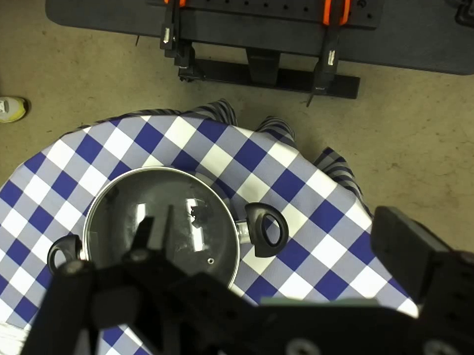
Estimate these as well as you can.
The physical width of the pot handle near (258, 210) comes out to 56 mm.
